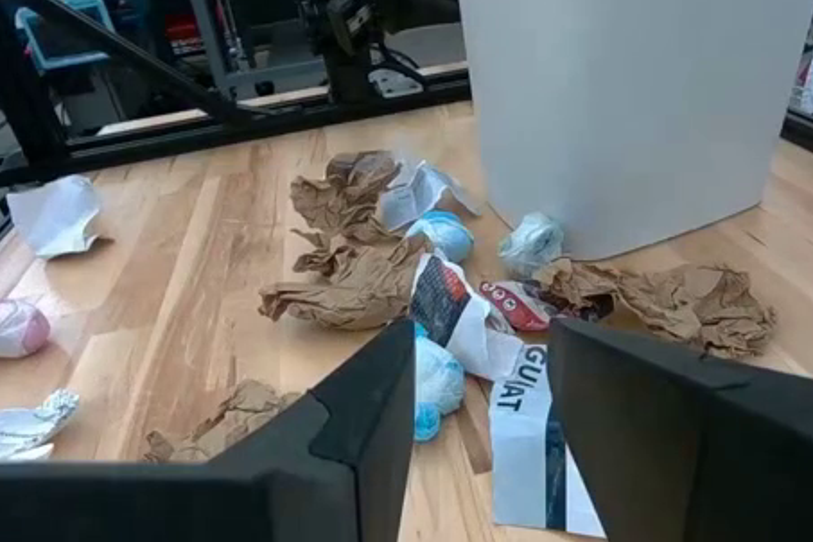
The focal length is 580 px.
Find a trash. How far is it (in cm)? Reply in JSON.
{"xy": [54, 210], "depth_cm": 53.4}
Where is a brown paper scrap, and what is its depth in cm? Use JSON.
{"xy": [697, 307], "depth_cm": 31.2}
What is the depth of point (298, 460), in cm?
5.6
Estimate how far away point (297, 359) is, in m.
0.35
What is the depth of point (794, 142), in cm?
51.3
